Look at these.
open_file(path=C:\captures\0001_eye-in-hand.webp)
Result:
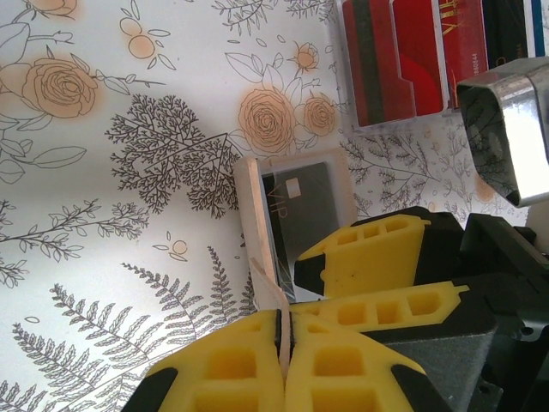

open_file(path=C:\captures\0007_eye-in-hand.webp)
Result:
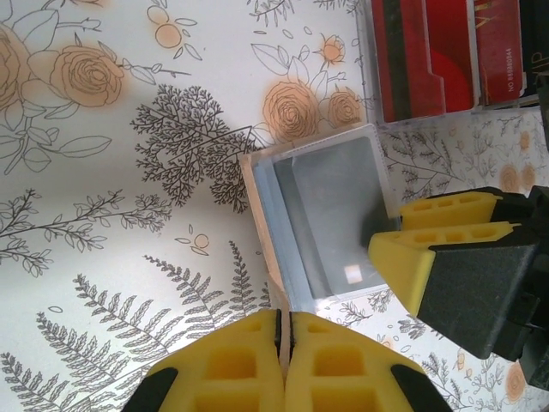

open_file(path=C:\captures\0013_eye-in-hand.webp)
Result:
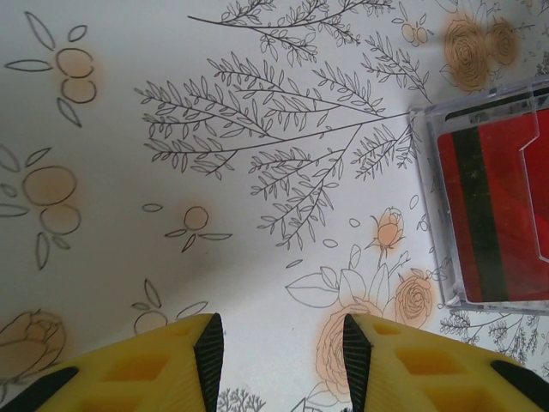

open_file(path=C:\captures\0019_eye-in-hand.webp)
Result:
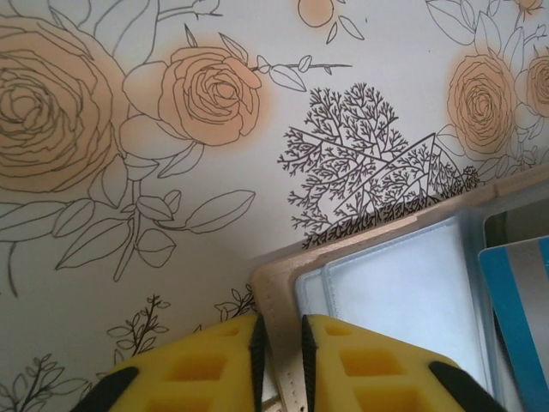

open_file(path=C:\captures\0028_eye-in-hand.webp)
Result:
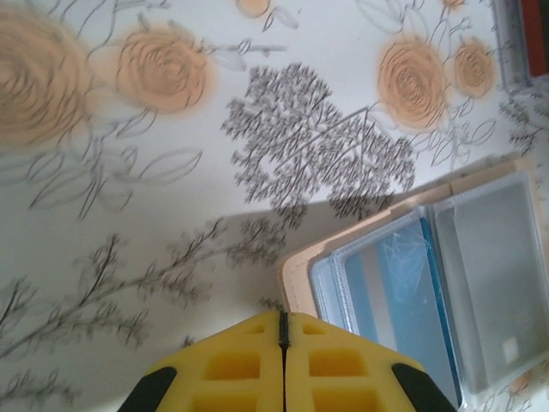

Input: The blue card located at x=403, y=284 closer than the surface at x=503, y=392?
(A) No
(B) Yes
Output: (B) Yes
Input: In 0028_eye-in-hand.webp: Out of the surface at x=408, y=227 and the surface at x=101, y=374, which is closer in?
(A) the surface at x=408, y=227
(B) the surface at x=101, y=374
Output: (B) the surface at x=101, y=374
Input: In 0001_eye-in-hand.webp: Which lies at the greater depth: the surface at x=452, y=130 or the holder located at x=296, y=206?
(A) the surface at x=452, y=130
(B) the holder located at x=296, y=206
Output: (A) the surface at x=452, y=130
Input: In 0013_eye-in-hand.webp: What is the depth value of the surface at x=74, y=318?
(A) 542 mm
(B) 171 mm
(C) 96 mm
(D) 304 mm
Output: (C) 96 mm
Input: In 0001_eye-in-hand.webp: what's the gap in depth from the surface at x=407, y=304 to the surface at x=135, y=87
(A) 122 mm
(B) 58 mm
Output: (B) 58 mm
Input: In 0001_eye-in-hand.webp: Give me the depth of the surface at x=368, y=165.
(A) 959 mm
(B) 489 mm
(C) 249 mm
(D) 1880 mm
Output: (C) 249 mm
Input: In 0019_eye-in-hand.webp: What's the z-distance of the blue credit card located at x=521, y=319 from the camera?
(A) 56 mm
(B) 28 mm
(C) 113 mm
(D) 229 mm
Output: (C) 113 mm
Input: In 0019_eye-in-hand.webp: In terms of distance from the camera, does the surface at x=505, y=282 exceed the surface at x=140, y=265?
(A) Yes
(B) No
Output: (A) Yes
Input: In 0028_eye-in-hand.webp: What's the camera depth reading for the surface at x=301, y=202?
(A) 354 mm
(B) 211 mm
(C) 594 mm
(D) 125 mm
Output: (D) 125 mm
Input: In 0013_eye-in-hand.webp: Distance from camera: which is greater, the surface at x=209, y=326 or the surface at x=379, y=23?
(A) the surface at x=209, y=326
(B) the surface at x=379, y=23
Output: (B) the surface at x=379, y=23
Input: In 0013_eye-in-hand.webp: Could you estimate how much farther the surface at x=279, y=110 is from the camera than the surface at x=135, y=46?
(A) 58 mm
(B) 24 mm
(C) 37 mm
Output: (B) 24 mm
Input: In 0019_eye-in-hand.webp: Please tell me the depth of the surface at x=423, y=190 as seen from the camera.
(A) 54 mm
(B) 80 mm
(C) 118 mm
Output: (C) 118 mm
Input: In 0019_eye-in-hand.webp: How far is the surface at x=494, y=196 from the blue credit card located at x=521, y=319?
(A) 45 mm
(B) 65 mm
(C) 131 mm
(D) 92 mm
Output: (A) 45 mm
